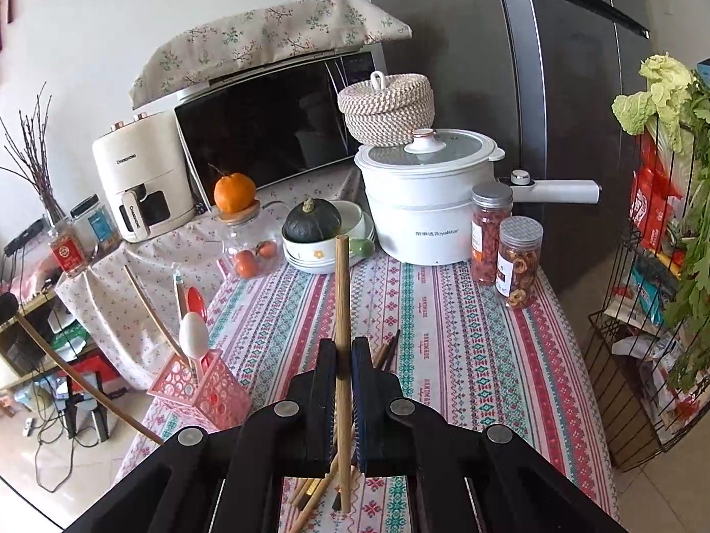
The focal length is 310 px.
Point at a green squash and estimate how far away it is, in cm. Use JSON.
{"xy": [313, 220], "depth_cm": 52.2}
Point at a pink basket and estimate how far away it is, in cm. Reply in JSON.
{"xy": [211, 394], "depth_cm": 29.3}
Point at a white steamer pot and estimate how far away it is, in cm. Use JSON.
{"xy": [420, 183], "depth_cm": 40.4}
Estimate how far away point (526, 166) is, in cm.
54.0
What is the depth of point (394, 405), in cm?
7.5
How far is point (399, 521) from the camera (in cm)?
21.5
